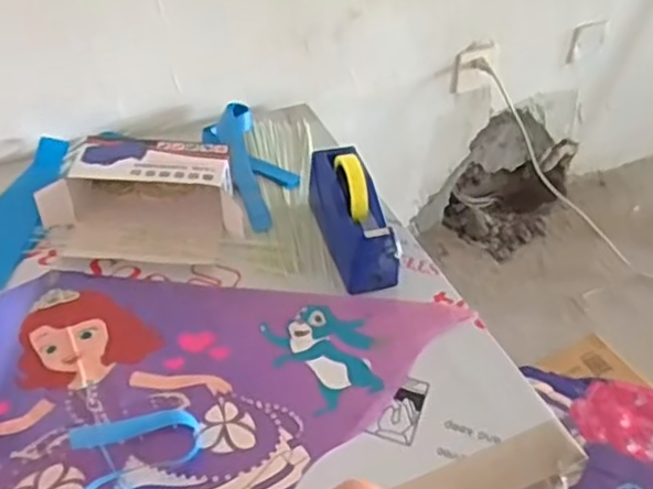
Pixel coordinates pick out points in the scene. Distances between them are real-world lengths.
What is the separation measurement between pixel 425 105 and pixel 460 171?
225mm

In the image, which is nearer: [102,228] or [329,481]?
[329,481]

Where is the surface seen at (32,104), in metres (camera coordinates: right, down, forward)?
(-0.430, -0.206, 1.131)

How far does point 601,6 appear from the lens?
1.478 m

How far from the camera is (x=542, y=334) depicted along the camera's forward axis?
60.94 inches

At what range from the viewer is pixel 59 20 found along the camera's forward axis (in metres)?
1.088

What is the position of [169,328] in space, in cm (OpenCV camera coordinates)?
(-19.1, 10.3, 93.2)

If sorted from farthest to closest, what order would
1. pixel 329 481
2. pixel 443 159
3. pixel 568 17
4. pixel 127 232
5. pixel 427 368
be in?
pixel 443 159 > pixel 568 17 > pixel 127 232 > pixel 427 368 > pixel 329 481

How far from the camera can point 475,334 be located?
914 mm

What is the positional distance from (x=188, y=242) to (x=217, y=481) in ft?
1.204

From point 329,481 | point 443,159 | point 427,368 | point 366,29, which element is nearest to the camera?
point 329,481

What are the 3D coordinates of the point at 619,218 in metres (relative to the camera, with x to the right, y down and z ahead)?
(0.698, -0.062, 1.766)

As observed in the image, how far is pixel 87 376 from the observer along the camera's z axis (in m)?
0.878

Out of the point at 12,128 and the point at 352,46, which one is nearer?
the point at 12,128

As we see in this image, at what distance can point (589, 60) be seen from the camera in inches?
62.37

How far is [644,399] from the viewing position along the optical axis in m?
1.211

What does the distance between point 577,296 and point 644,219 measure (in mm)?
347

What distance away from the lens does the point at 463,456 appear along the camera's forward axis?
0.800 meters

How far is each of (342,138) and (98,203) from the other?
48.6cm

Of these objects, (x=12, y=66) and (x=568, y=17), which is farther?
(x=568, y=17)

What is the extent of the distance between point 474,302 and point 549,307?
0.175 metres

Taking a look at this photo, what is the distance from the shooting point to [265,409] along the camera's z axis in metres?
0.850

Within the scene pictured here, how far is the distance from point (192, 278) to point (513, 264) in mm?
850
